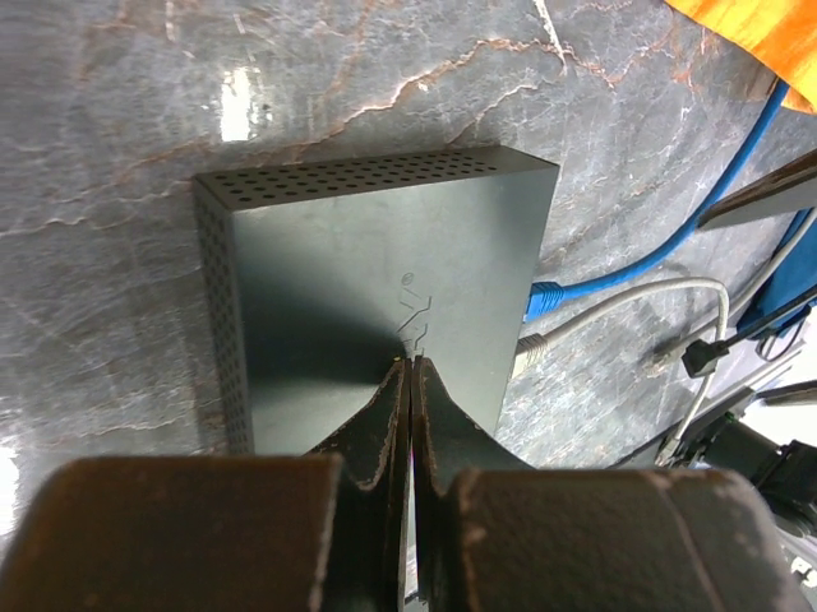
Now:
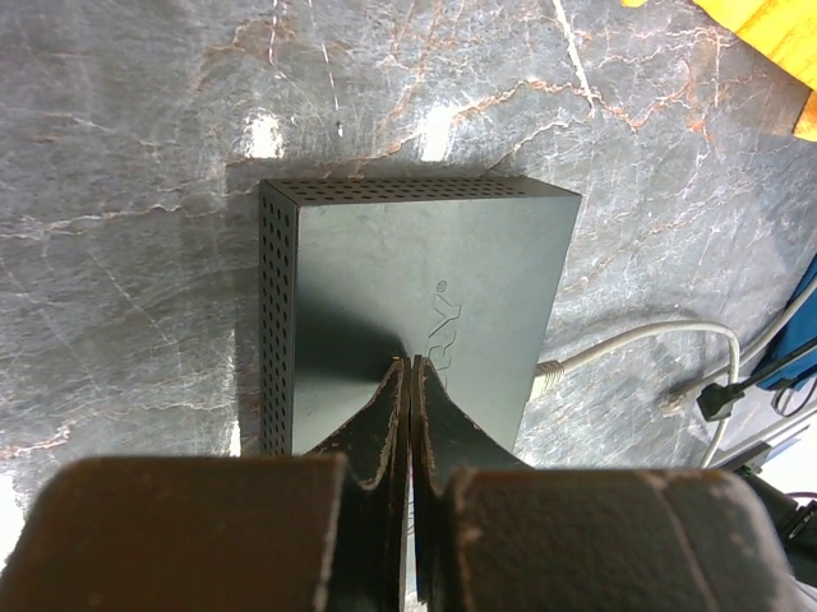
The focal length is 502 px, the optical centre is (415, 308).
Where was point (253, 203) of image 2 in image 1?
[175, 206]
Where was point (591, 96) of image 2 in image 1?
[563, 52]
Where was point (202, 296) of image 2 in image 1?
[127, 313]
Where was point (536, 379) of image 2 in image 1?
[518, 357]
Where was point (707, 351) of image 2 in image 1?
[693, 307]
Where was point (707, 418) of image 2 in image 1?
[692, 375]
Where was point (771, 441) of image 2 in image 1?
[755, 385]
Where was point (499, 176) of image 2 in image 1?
[464, 149]
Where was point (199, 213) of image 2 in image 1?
[109, 223]
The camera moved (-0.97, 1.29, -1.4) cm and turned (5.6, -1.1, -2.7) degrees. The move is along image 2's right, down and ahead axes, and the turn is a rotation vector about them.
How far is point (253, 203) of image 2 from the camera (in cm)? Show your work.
Same point in image 1: (175, 206)
Lens distortion: small
With the camera's turn undone = (175, 206) rotated by (-5.6, 1.1, 2.7) degrees = (194, 246)
Shift in x = 194 - 253 = -59 px
Pixels from centre = 194 - 415 = -221 px
Depth = (focal length × move right - pixels from centre × move ahead) / shift = (502 × (-0.97) - (-221) × (-1.4)) / (-59) = (-486.94 - 309.4) / (-59) = -796.34 / (-59) = 13.5 cm
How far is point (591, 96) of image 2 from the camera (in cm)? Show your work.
Same point in image 1: (563, 52)
Lens distortion: small
With the camera's turn undone = (563, 52) rotated by (-5.6, 1.1, 2.7) degrees = (577, 117)
Shift in y = 117 - 96 = 21 px
Pixels from centre = 117 - 308 = -191 px
Depth = (focal length × move down - pixels from centre × move ahead) / shift = (502 × 1.29 - (-191) × (-1.4)) / 21 = (647.58 - 267.4) / 21 = 380.18 / 21 = 18.1 cm
